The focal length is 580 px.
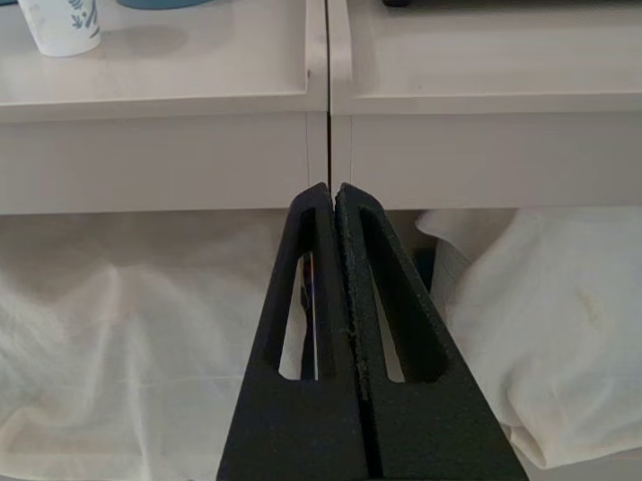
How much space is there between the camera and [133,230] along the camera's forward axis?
2.361 ft

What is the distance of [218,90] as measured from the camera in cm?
41.2

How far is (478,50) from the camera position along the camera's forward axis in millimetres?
453

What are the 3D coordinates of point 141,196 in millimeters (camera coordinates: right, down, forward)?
(-147, -36, 467)

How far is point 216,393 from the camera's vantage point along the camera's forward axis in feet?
2.382

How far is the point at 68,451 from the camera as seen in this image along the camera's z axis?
0.720m

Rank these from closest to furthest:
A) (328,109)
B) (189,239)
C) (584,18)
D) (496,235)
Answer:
(328,109) < (584,18) < (496,235) < (189,239)

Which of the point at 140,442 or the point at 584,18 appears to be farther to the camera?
the point at 140,442

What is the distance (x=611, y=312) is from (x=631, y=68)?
335 mm

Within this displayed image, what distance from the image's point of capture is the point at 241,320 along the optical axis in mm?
705

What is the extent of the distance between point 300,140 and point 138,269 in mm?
329

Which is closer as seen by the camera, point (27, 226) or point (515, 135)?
point (515, 135)

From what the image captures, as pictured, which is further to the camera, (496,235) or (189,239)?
(189,239)

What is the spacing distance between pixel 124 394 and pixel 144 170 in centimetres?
36.8

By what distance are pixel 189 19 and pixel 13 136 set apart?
0.194 meters

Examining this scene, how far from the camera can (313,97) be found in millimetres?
403

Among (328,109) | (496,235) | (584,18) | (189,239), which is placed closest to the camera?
(328,109)

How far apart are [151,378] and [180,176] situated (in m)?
0.343

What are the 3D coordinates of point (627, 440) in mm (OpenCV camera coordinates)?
(366, 240, 724)

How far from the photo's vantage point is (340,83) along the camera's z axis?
0.395 metres

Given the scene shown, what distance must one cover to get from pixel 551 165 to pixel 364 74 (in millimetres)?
156

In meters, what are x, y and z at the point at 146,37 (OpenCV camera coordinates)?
(-0.151, -0.175, 0.492)

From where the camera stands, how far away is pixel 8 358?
717 millimetres
